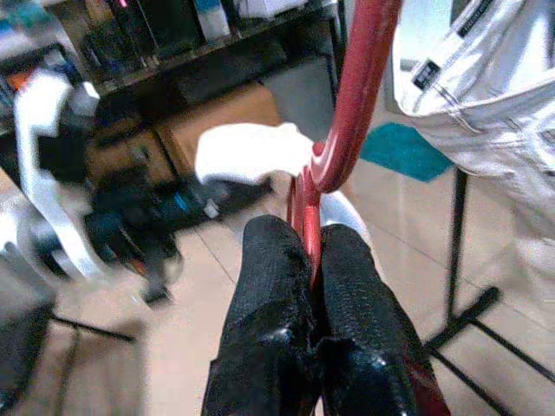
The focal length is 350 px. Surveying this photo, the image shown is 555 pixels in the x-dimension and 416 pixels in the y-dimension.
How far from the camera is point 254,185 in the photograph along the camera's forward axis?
18.6 centimetres

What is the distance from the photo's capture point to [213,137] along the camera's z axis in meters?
0.20

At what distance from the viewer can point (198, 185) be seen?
20.2cm

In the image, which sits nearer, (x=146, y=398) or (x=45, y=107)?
(x=45, y=107)

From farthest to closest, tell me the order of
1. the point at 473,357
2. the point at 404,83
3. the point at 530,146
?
the point at 473,357, the point at 404,83, the point at 530,146

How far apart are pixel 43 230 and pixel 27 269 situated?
0.03m

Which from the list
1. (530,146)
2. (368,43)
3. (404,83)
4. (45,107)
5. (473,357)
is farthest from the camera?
(473,357)

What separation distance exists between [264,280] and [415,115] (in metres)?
0.42

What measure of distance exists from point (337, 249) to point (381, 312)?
0.02 m

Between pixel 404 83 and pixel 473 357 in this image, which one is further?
pixel 473 357

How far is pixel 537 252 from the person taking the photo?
1.505 feet

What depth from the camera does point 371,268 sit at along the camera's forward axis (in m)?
0.07

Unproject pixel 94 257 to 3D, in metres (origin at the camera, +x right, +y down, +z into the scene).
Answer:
(-0.100, 0.029, 0.194)

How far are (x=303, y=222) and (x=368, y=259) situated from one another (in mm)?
19

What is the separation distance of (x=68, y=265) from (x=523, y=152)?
16.16 inches

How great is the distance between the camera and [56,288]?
0.22 m

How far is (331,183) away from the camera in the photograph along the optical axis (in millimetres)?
68

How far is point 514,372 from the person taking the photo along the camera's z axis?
78.2 centimetres

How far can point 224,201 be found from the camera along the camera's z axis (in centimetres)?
20.0

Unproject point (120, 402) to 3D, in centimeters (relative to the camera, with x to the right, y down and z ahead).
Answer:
(-40.7, 51.6, 92.7)

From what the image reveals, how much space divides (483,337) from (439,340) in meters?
0.11

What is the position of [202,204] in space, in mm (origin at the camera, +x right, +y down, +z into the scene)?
(-42, 0, 203)

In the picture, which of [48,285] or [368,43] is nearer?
[368,43]
